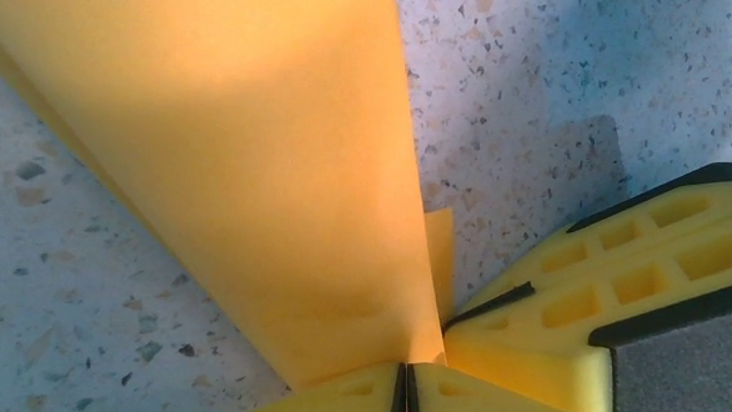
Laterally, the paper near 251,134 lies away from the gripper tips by 2.3 cm to the left.
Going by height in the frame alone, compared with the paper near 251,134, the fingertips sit lower.
